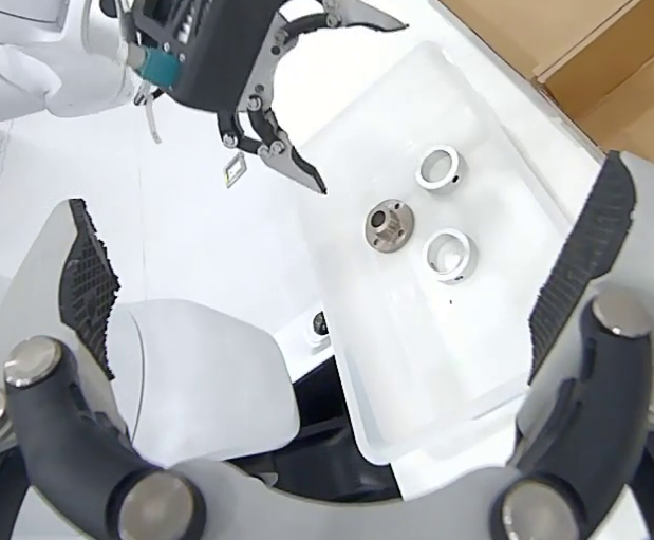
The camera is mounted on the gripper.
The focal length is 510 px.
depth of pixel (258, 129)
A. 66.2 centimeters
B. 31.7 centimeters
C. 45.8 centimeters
B. 31.7 centimeters
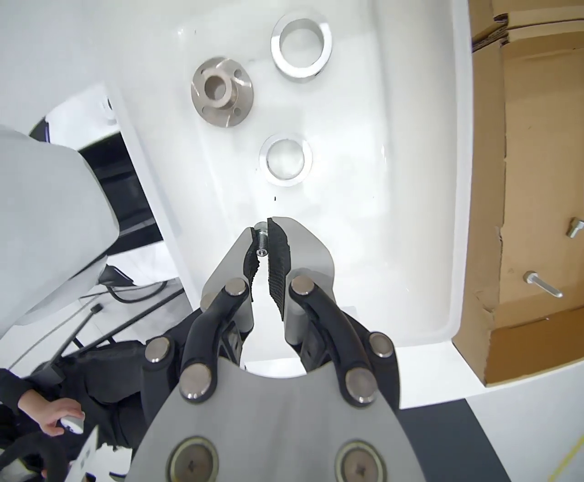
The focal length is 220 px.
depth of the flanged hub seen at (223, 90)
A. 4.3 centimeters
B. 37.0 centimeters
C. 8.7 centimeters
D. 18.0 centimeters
D. 18.0 centimeters
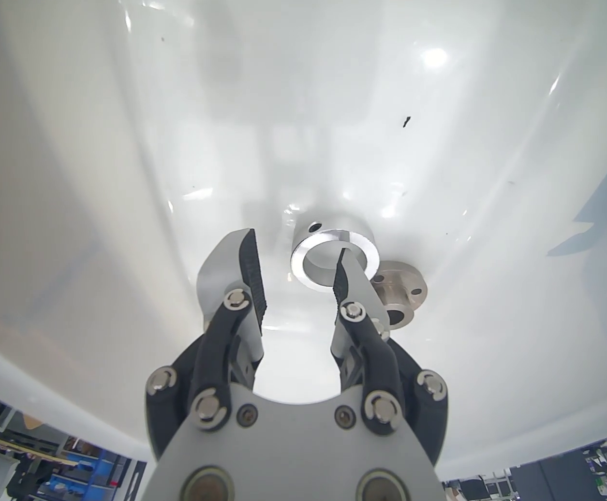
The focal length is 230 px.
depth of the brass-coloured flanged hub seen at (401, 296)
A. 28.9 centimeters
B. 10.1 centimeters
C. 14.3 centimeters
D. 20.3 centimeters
C. 14.3 centimeters
